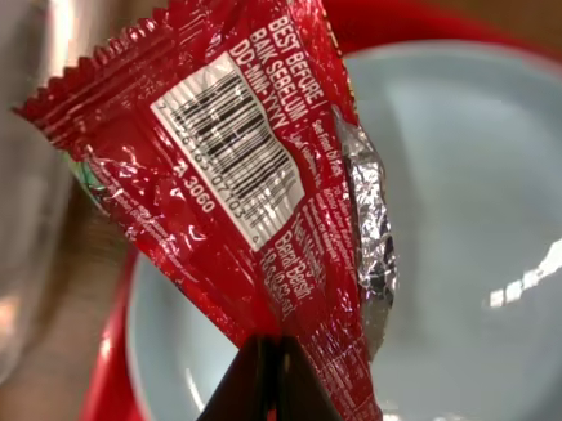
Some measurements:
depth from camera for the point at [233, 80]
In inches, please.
3.3
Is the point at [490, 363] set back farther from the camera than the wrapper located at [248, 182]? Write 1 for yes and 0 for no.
1
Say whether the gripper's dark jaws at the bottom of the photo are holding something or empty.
The jaws are holding something.
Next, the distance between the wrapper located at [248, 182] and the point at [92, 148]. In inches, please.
1.2
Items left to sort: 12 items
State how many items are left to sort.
There are 12 items left to sort.
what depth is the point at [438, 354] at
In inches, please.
6.3
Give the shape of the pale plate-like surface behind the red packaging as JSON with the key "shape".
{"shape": "round"}
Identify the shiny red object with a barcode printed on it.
It is a food wrapper.
